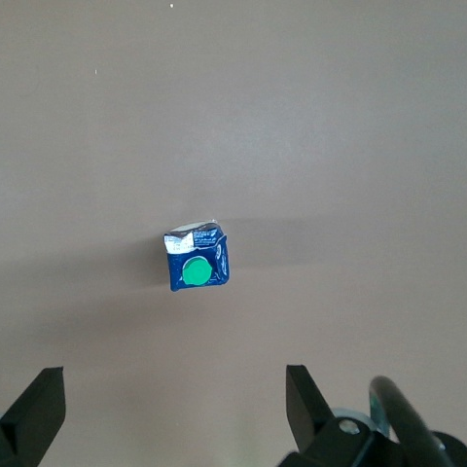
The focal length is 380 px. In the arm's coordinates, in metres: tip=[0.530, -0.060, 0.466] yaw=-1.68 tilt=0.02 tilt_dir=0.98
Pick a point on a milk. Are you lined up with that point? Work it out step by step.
Milk: pixel (197, 261)
Going straight down, the gripper lands at: (192, 263)
Offset right in the picture ≈ 0.006 m
Offset up in the picture ≈ 0.002 m
Picture right, in the arm's axes = (cos(yaw), sin(yaw)) = (cos(-1.68), sin(-1.68)) = (-0.109, -0.994)
Picture up, in the arm's axes = (-sin(yaw), cos(yaw)) = (0.994, -0.109)
Move = offset right × picture right + offset up × picture up = 0.006 × (-0.109, -0.994) + 0.002 × (0.994, -0.109) = (0.001, -0.006) m
New position = tip + move = (0.530, -0.060) + (0.001, -0.006) = (0.531, -0.066) m
Length of the move = √(0.001² + (-0.006)²) = 0.006 m
Lined up (within 0.02 m)? 0.006 < 0.02, so yes
